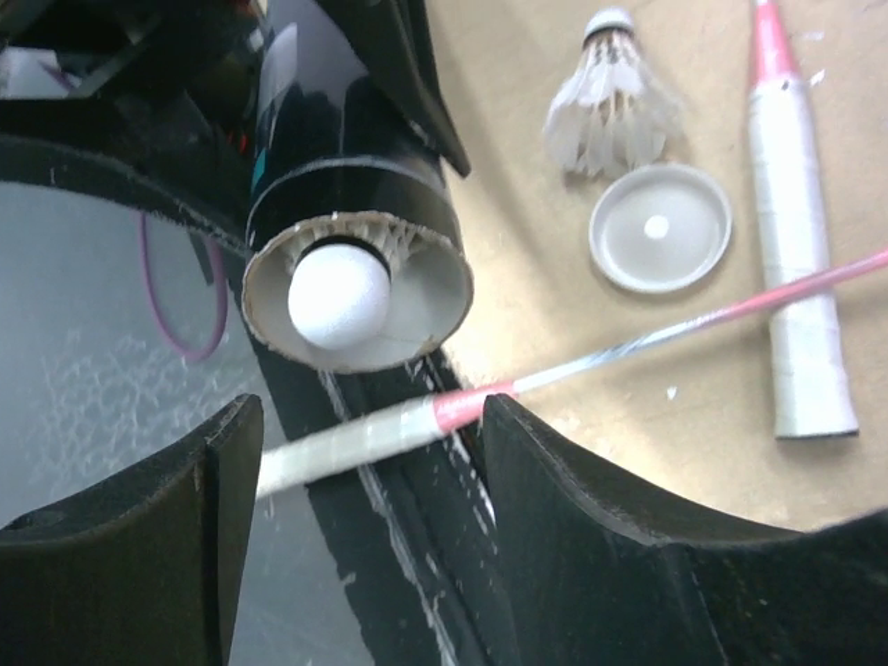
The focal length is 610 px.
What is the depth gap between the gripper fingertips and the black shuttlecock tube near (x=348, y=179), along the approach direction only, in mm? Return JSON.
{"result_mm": 52}
